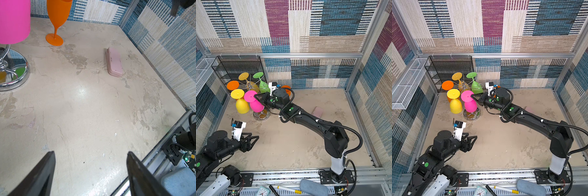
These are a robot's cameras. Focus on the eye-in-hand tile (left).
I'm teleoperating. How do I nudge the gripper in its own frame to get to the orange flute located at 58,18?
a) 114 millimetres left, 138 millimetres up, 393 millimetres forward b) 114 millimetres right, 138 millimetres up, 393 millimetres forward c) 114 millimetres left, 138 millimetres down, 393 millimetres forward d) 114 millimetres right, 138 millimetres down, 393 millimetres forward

a

